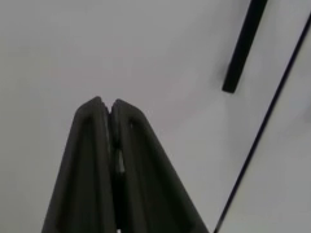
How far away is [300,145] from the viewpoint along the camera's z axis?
0.422m

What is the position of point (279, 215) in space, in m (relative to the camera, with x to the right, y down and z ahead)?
(0.126, 0.105, 0.470)

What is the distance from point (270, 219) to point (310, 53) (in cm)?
18.9

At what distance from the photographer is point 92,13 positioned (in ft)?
1.294

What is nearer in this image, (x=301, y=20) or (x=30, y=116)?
(x=301, y=20)

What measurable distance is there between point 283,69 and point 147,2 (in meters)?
0.131

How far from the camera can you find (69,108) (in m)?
0.455

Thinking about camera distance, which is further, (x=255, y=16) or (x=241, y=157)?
(x=241, y=157)

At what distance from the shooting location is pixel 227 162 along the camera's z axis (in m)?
0.449

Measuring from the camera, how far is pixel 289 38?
0.372 m

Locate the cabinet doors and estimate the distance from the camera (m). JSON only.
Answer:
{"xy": [95, 8], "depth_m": 0.392}

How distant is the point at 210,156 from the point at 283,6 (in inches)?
6.44

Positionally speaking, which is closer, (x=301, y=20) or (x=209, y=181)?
(x=301, y=20)

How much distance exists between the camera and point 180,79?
1.352 ft

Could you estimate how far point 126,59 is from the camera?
41.2 centimetres

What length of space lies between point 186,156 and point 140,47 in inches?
5.03

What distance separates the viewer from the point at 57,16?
40.3cm

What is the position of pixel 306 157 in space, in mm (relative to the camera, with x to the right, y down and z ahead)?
(138, 39, 427)
